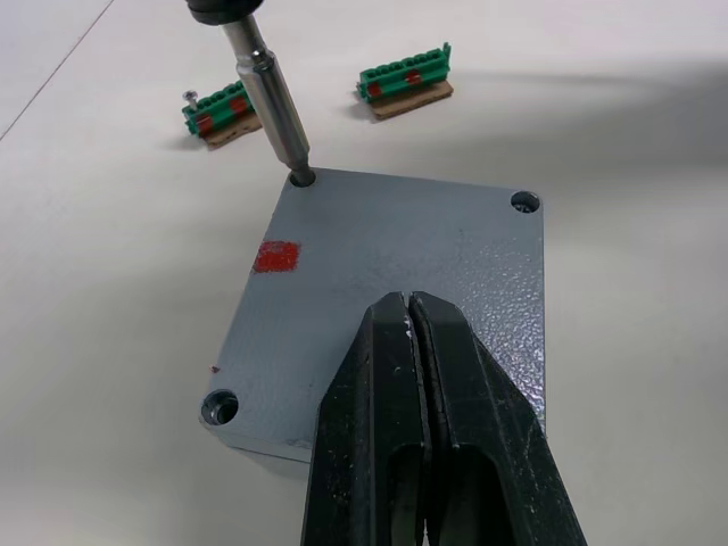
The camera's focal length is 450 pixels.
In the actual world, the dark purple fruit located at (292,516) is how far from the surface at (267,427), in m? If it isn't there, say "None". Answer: None
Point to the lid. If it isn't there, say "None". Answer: (388,273)
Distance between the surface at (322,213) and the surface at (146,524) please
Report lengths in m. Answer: Somewhere around 0.095m.
